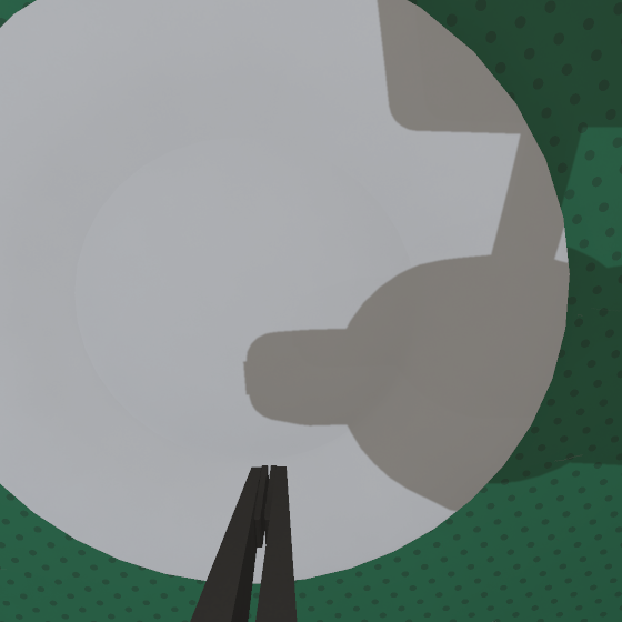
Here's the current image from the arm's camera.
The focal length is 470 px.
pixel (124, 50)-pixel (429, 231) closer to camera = pixel (124, 50)
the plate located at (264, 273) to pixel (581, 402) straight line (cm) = 16.0
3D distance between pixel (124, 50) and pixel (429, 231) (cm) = 12.5
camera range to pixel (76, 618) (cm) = 25.9
